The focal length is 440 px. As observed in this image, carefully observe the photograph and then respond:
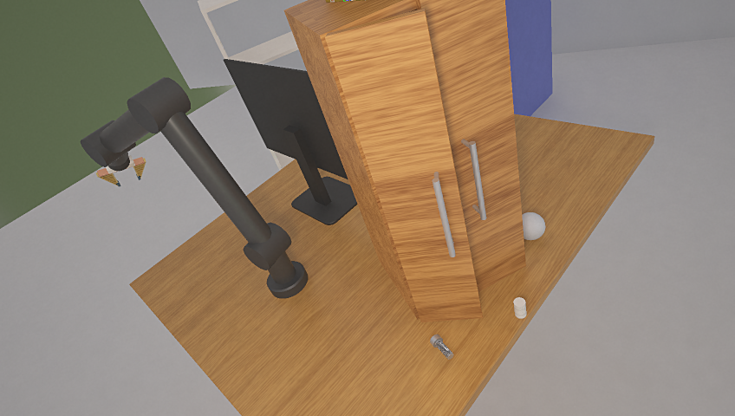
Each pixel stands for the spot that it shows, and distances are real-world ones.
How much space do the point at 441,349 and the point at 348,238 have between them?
1.505ft

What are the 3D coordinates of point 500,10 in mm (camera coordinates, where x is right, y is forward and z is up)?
(197, 650, 291)

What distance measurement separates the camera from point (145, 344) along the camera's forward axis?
2.404m

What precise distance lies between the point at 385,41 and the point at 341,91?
10.1 centimetres

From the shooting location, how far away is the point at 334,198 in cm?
139.9

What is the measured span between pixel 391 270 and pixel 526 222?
1.097ft

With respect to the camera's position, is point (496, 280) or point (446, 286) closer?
point (446, 286)

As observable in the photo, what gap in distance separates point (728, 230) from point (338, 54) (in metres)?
2.142

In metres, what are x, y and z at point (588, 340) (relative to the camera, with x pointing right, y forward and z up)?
(0.874, 1.743, -0.524)

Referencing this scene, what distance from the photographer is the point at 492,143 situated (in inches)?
30.58

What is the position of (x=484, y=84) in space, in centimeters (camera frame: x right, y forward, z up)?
(18.7, 70.6, 19.8)

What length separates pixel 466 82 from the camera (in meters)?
0.692

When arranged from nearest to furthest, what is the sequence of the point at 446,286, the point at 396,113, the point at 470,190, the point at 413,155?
the point at 396,113 → the point at 413,155 → the point at 470,190 → the point at 446,286

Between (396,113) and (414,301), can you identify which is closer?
(396,113)

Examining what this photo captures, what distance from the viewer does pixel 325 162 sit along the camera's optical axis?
125.1 cm

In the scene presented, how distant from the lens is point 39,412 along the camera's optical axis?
2.247 metres

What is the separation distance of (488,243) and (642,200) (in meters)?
1.716

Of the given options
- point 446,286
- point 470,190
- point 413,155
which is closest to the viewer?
point 413,155

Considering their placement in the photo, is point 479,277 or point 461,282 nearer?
point 461,282

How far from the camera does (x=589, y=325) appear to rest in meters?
1.787

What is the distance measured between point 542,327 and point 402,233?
1.318 m

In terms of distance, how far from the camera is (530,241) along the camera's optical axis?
105.8 cm

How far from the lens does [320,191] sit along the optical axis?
1.346 metres
